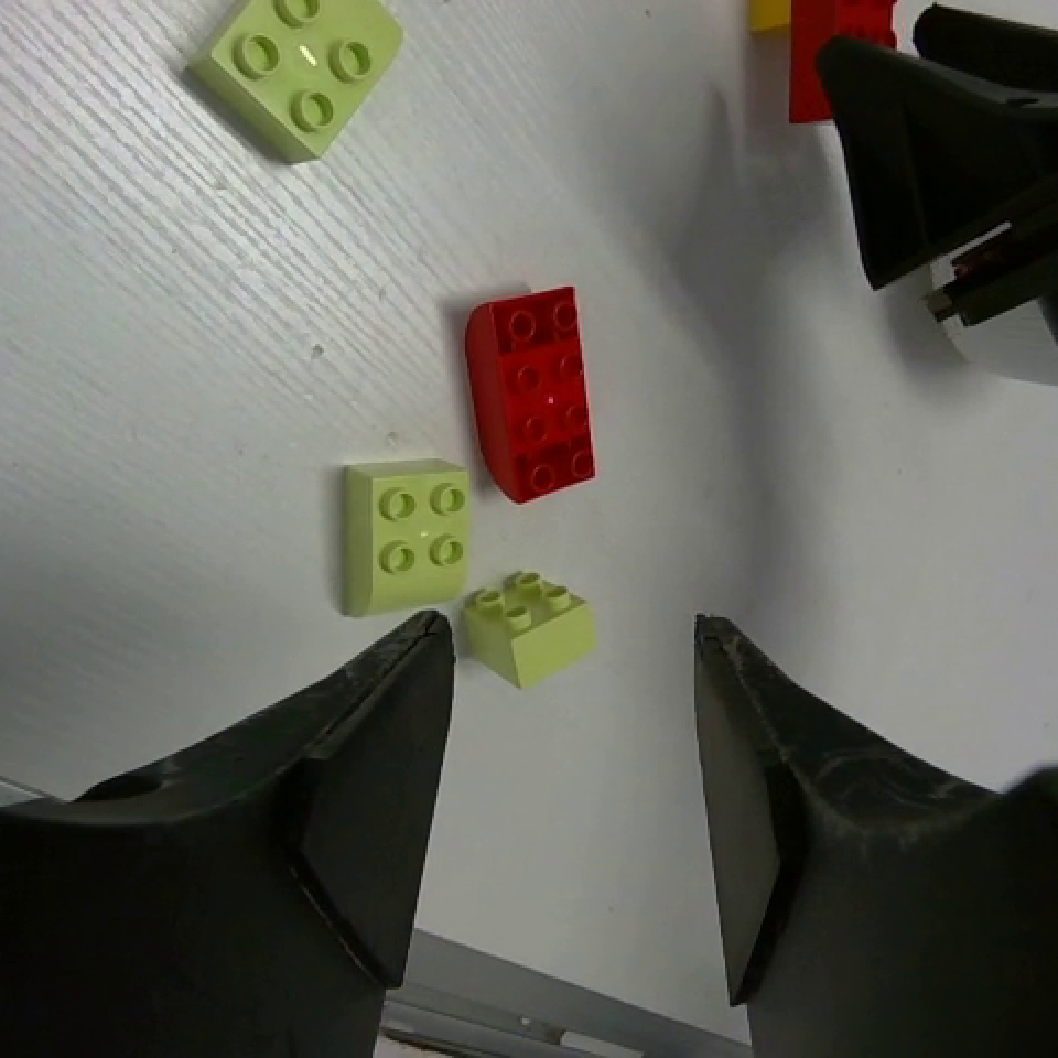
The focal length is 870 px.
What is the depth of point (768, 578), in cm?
39.5
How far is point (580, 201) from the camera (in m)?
0.282
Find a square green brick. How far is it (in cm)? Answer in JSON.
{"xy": [294, 65], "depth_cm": 20.1}
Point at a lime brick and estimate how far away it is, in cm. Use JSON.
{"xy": [527, 629], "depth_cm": 27.6}
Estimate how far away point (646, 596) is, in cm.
34.8
